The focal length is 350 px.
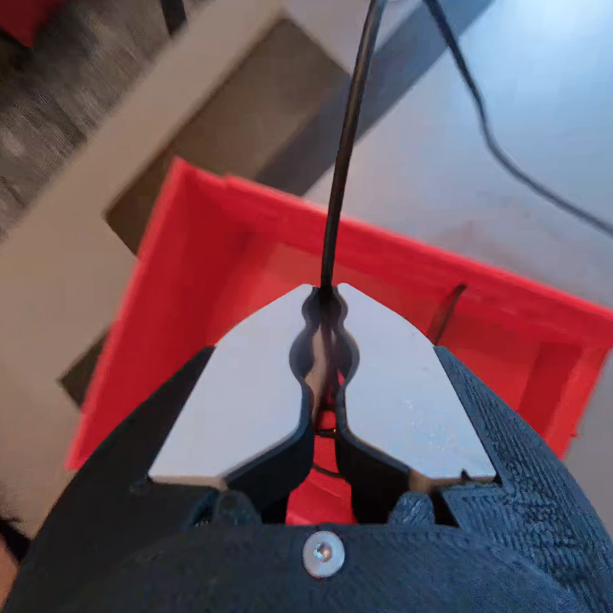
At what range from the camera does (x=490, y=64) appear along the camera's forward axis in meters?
0.282

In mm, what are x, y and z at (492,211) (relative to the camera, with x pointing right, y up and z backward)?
(152, 76, -278)

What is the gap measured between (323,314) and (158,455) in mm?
82

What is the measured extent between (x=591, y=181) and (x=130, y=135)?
0.408m

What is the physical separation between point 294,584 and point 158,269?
0.225 m

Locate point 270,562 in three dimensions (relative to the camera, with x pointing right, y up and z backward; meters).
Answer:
(-0.005, -0.036, -0.048)

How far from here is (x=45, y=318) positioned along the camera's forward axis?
373 mm

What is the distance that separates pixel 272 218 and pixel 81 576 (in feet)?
0.731

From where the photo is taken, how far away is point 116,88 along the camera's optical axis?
122.8 cm

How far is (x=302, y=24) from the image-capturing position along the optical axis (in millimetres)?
320

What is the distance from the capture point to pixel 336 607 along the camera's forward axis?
4.4 cm

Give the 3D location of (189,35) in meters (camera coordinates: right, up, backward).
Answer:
(-0.108, 0.255, -0.345)

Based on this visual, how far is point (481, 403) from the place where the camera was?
0.251ft

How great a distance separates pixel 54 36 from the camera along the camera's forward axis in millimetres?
1286

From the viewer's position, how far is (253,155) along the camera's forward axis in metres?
0.327

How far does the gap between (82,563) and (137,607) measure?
0.046 feet

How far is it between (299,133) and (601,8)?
0.251 m

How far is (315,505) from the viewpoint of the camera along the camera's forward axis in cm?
27.4
